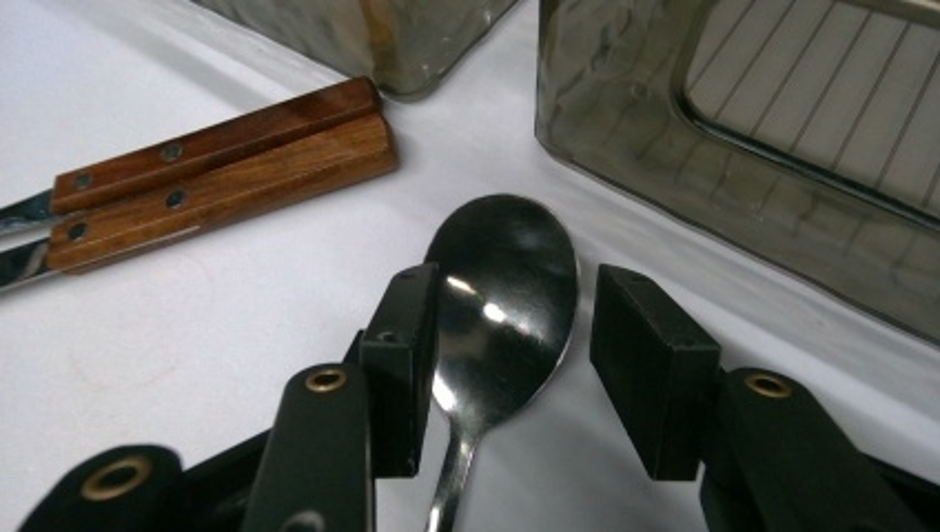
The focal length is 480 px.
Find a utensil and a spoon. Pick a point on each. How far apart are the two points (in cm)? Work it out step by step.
Utensil: pixel (304, 147), depth ≈ 13.2 cm
Spoon: pixel (499, 249), depth ≈ 10.1 cm
Difference across the image ≈ 5.9 cm
Depth difference = 13.2 - 10.1 = 3.1 cm
Total distance = sqrt(difference across the image^2 + depth difference^2) = sqrt(5.9^2 + 3.1^2) = 6.7 cm
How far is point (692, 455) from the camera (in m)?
0.068
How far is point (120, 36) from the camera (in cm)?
18.3
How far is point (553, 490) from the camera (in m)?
0.097
